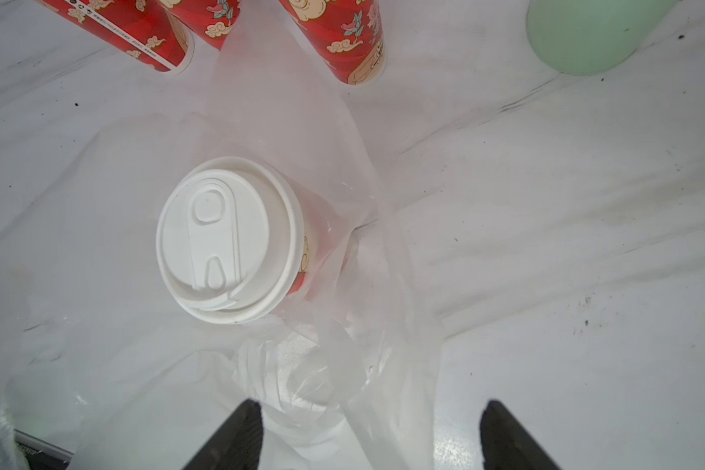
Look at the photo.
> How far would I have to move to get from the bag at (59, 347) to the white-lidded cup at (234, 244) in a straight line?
about 41 centimetres
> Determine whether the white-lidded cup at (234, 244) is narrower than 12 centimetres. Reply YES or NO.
YES
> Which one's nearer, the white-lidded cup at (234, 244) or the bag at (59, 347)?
the white-lidded cup
